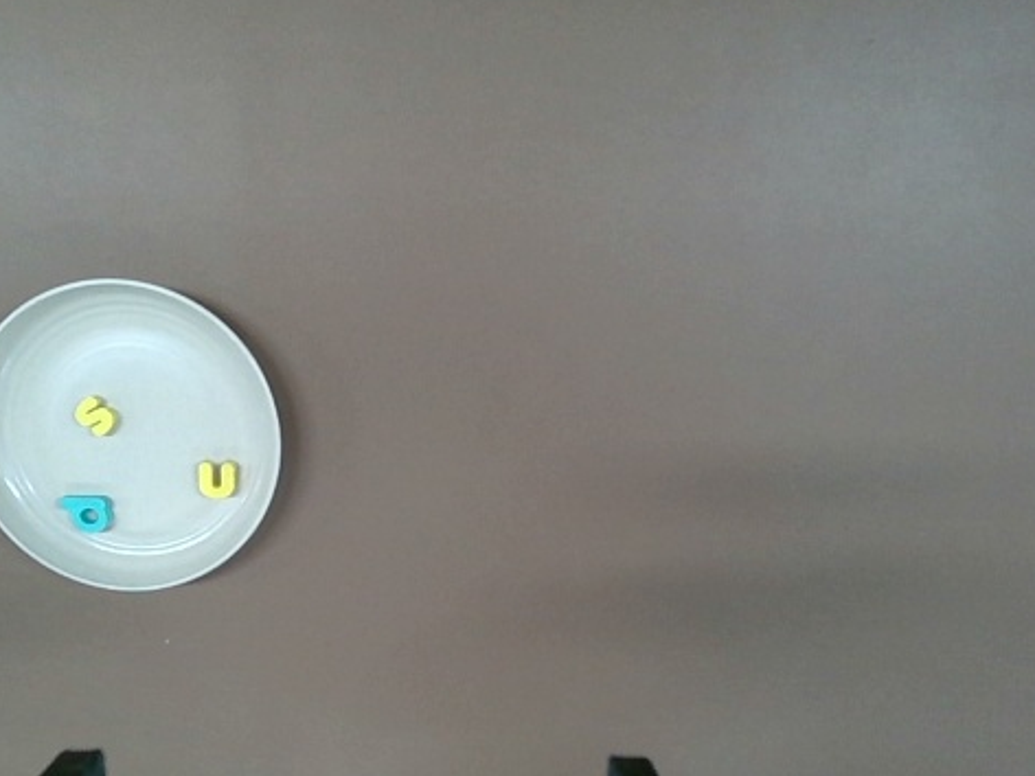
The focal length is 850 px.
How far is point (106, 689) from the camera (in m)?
0.593
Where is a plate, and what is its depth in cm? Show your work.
Location: (119, 417)
Opposite edges: (6, 320), (236, 549)
Apparent size = sqrt((236 - 6)^2 + (549 - 320)^2) = 325 px
Real size: about 19.7 cm
Depth = focal length * real size / apparent size = 850 * 19.7 / 325 = 51.5 cm
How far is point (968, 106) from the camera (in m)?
0.510
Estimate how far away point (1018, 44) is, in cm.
50.3
